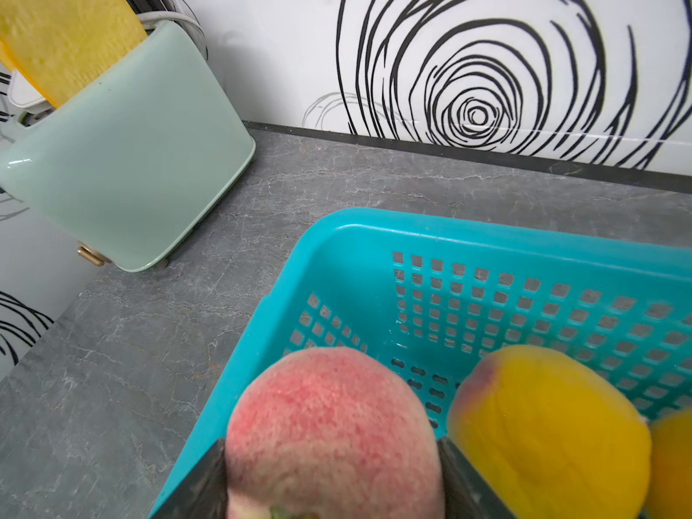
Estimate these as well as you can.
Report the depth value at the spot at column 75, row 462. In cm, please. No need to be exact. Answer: Depth: 25 centimeters.
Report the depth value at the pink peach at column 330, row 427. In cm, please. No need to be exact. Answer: Depth: 8 centimeters.
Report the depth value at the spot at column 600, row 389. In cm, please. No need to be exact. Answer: Depth: 13 centimeters.
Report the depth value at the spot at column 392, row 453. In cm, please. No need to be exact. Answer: Depth: 8 centimeters.
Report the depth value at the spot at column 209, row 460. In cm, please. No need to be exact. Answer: Depth: 8 centimeters.
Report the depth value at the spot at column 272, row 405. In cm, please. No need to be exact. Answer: Depth: 8 centimeters.
